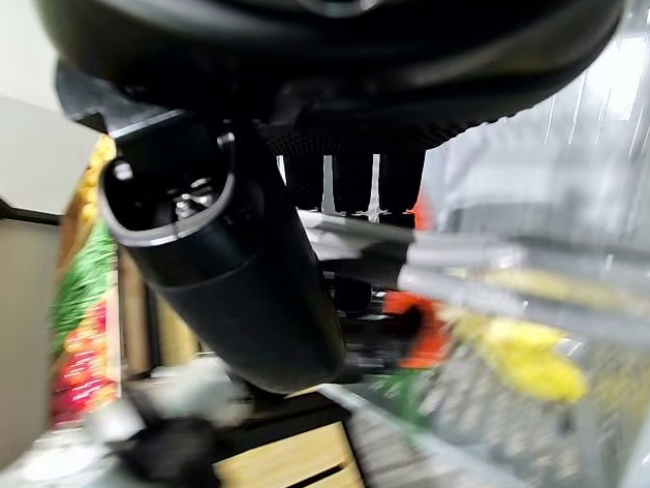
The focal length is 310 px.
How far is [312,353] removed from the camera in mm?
73

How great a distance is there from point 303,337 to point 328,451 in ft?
3.130

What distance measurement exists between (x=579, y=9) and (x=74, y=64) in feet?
0.229

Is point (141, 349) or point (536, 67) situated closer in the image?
point (536, 67)

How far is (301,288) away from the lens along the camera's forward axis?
6.1 cm

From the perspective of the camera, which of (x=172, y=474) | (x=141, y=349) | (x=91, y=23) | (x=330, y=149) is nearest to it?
(x=91, y=23)

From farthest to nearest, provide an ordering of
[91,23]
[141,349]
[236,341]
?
[141,349]
[236,341]
[91,23]

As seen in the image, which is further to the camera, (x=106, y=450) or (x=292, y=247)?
(x=106, y=450)

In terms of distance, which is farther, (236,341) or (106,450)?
(106,450)

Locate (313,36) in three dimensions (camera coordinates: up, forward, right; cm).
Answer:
(2.6, 4.1, -0.1)

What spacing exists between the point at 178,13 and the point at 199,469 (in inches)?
7.29

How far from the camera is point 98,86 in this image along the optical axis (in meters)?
0.046

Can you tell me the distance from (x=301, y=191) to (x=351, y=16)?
0.091 m

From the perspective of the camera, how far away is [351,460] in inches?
34.01

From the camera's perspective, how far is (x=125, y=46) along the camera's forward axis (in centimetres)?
4.0

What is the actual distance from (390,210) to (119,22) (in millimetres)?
112

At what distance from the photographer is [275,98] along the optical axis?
47 millimetres

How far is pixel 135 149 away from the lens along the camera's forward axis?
4.8 cm

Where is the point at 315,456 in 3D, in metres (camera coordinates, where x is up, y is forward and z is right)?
(-0.570, 0.822, -0.026)

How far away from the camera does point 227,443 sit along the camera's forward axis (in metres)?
0.174

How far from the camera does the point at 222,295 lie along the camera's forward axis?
2.11 inches

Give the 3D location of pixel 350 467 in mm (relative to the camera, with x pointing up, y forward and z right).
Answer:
(-621, 850, 71)

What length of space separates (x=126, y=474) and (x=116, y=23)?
0.644 ft
